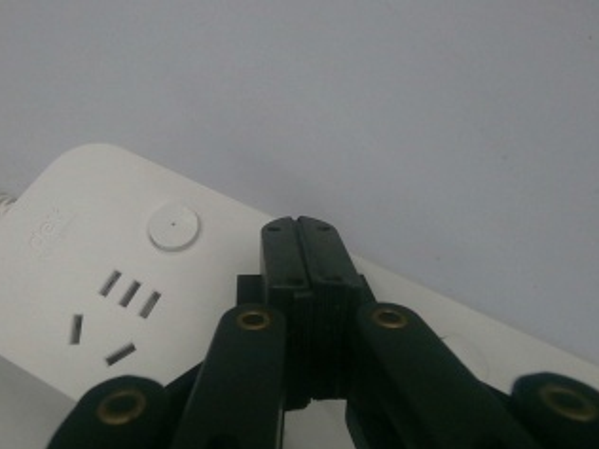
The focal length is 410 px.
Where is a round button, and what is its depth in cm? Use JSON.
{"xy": [173, 228], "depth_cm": 11.7}
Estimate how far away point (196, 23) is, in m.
0.202
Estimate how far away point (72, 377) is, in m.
0.099
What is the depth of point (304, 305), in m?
0.071
